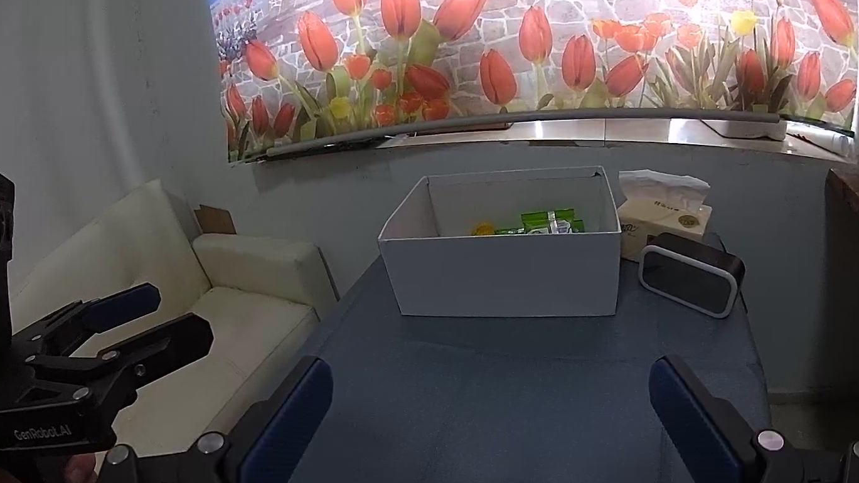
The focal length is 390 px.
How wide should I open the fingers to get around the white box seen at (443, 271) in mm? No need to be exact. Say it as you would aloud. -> two hundred seventy-six millimetres
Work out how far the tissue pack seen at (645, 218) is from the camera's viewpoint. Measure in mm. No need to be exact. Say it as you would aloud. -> five hundred two millimetres
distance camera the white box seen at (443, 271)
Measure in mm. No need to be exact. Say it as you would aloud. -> four hundred fifty-six millimetres
